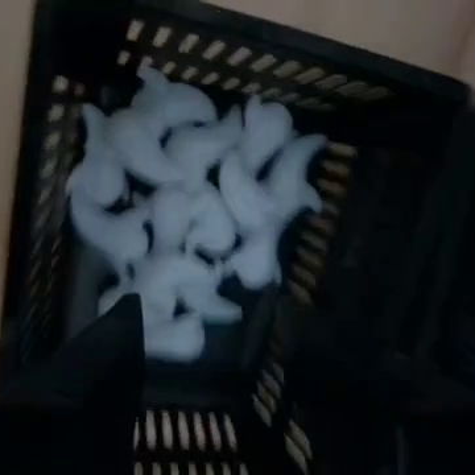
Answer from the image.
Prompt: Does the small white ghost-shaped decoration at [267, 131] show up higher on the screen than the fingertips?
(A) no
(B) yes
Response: (B) yes

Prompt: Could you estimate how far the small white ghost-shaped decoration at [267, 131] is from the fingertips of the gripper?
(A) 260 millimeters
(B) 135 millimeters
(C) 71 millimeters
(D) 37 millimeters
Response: (C) 71 millimeters

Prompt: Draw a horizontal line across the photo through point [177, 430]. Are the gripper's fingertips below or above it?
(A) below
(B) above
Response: (B) above

